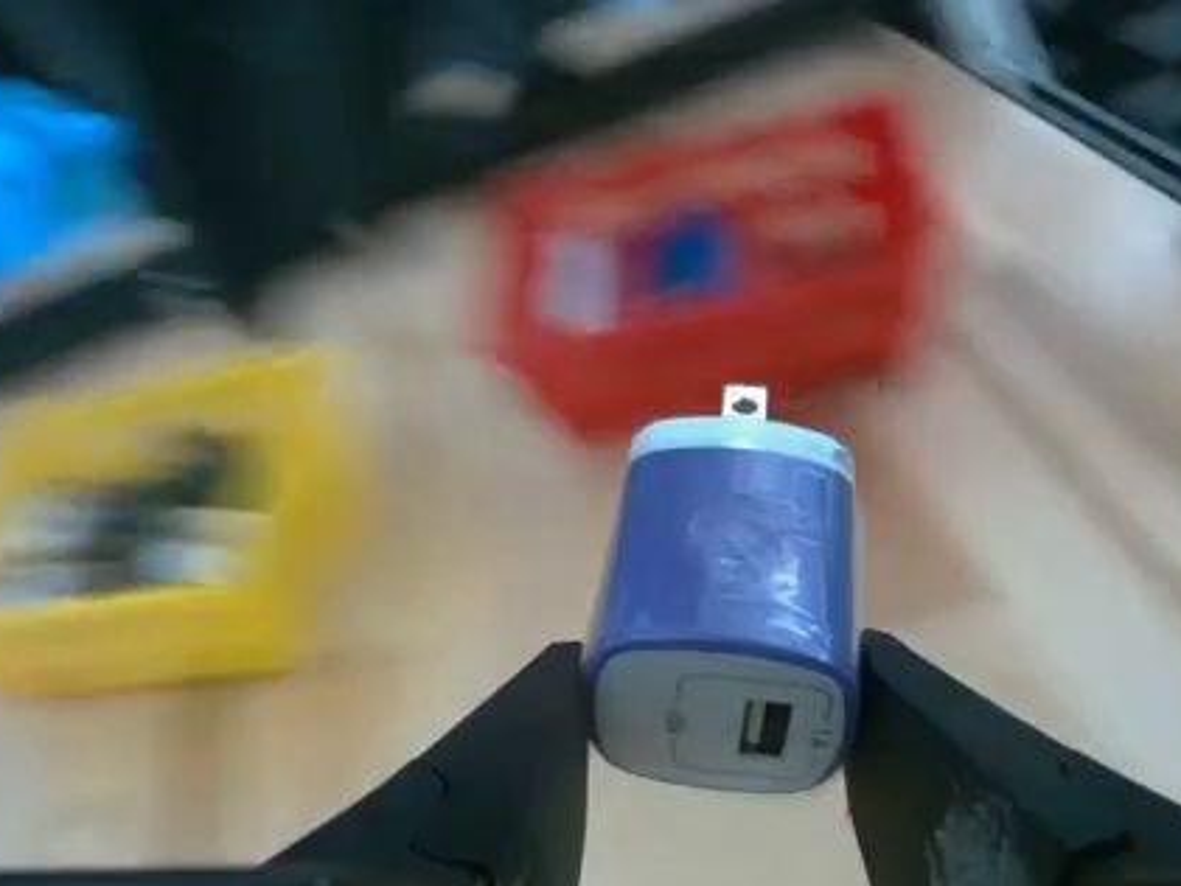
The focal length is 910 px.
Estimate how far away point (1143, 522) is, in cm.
24.1
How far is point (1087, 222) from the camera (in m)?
0.332
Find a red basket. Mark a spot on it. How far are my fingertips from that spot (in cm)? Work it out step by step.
Where the fingertips would meet: at (721, 672), depth ~ 11.0 cm
Red basket: at (809, 192), depth ~ 35.5 cm
Forward = object depth - fingertip depth = 35.5 - 11.0 = 24.5 cm
Right of the fingertips ~ 5.7 cm
Down from the fingertips ~ -14.5 cm
Total distance = sqrt(forward**2 + right**2 + down**2) = sqrt(24.5**2 + 5.7**2 + (-14.5)**2) = 29.0 cm
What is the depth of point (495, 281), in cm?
32.6
